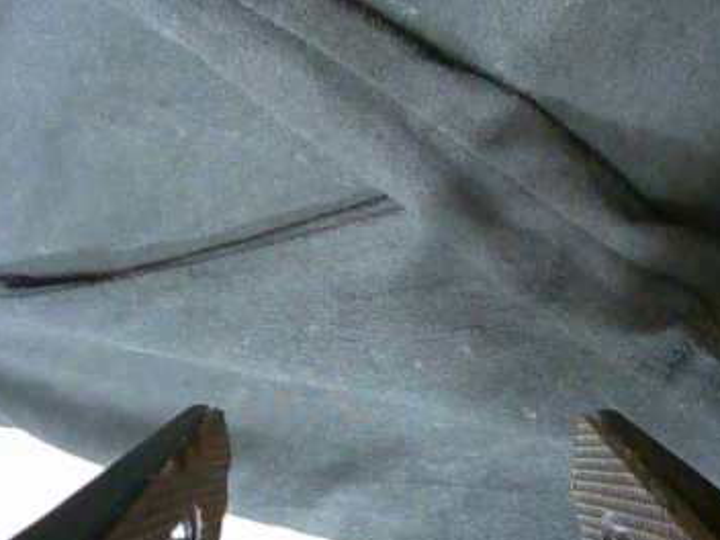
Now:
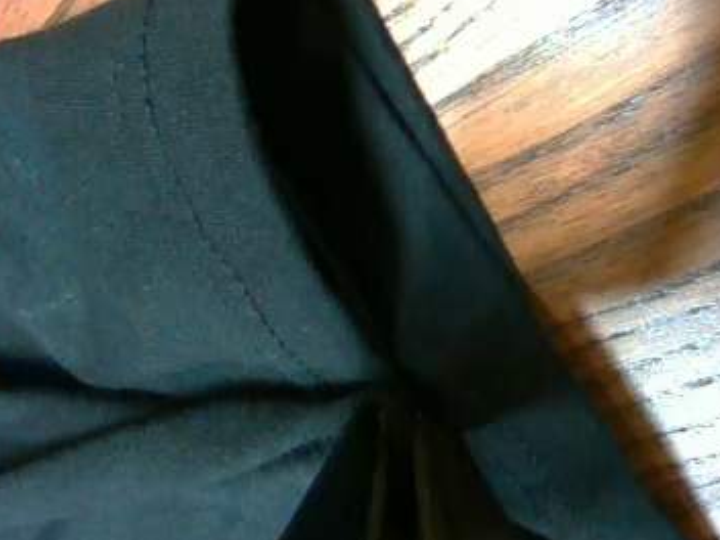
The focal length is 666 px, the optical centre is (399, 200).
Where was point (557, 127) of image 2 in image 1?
out of view
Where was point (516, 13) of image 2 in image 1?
out of view
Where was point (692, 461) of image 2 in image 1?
out of view
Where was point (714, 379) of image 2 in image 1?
out of view
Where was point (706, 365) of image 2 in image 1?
out of view
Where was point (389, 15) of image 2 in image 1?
out of view
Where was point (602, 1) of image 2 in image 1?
out of view
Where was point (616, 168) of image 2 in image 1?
out of view
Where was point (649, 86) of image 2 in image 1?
out of view
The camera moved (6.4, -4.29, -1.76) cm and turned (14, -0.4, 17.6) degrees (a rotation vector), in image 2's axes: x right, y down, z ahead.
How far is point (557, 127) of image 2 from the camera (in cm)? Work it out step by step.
Same point in image 1: out of view, so can't triangulate
Depth ≈ 8.8 cm
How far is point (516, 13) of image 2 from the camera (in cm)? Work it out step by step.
Same point in image 1: out of view, so can't triangulate
Depth ≈ 8.4 cm
